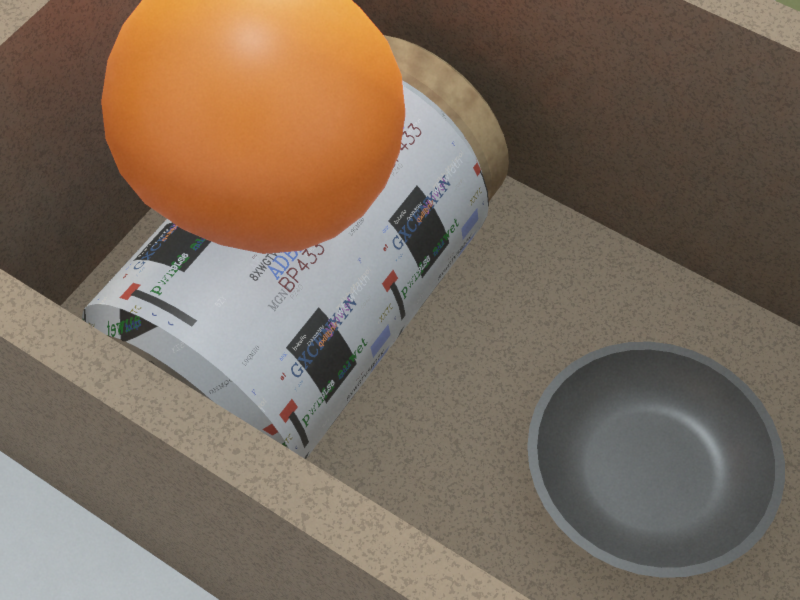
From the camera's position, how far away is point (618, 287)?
43.9 cm

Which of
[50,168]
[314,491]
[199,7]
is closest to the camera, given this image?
[314,491]

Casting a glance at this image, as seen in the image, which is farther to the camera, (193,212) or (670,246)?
(670,246)

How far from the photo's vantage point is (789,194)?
1.263ft

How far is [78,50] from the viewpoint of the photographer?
373 mm

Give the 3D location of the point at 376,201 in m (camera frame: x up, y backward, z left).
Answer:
(0.029, -0.369, 0.007)

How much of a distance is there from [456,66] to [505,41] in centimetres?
2.9

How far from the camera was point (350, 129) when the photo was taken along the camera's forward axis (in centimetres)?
30.1

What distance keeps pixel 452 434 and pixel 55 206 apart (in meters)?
0.148

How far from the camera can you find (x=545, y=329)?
1.413 ft

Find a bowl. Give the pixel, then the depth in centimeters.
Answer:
(656,459), 40.1 centimeters

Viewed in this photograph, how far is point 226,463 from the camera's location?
27.8 cm

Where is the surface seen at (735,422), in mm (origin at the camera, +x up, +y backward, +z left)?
(-39, -402, -108)

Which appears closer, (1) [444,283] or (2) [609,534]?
(2) [609,534]

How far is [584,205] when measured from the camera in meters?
0.451

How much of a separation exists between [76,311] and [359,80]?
0.580 ft

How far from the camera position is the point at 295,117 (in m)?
0.293

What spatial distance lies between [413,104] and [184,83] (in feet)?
0.349
